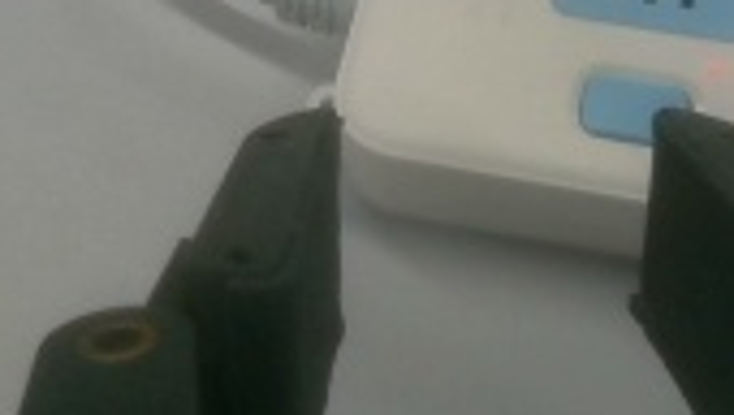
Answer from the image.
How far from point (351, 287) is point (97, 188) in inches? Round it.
Around 2 inches
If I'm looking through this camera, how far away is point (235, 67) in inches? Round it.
Around 8 inches
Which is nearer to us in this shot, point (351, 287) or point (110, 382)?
Point (110, 382)
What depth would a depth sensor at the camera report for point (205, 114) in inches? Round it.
Around 7 inches
